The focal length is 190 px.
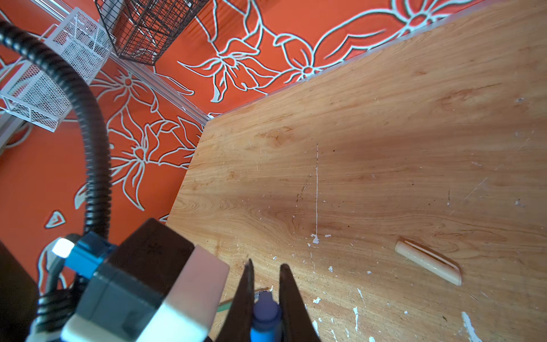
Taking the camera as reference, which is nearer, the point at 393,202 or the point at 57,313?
the point at 57,313

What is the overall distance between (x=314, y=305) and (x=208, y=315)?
25.2 centimetres

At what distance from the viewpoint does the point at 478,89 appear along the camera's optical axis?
253mm

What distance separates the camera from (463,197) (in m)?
0.219

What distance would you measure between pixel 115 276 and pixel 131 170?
0.706 metres

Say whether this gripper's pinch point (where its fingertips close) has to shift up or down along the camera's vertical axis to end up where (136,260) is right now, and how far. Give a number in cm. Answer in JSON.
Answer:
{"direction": "up", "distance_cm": 1.7}

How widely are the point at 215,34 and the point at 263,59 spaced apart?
0.137 meters

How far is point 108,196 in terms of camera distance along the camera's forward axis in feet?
0.304

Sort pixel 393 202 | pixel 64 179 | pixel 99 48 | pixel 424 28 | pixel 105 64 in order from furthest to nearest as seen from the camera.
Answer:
pixel 105 64 > pixel 64 179 > pixel 99 48 > pixel 424 28 > pixel 393 202

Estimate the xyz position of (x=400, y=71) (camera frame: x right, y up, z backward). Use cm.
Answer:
(23.6, 15.6, -33.8)

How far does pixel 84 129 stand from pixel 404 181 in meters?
0.325

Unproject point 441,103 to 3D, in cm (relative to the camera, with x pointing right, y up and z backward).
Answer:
(25.0, 8.4, -27.5)

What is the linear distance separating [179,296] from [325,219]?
27.5 centimetres

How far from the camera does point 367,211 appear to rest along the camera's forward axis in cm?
27.6

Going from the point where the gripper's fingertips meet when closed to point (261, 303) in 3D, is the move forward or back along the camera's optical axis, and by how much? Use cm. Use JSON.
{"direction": "back", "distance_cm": 2.0}

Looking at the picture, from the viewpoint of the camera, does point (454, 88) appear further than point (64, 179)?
No

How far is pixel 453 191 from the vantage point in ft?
0.742

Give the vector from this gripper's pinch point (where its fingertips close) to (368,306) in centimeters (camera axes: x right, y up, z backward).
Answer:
(12.3, -10.9, -13.7)

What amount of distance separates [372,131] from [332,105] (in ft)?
0.369

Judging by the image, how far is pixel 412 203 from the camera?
246 millimetres

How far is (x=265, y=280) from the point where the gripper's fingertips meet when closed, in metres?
0.274

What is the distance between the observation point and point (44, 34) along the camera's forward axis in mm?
515

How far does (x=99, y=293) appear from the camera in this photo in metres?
0.066

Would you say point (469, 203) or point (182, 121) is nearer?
point (469, 203)

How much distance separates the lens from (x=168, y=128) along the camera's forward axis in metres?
0.746

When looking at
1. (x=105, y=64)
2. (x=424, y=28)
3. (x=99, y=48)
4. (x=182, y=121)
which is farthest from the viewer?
(x=182, y=121)

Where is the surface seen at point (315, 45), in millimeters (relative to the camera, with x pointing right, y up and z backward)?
(115, 266, -453)
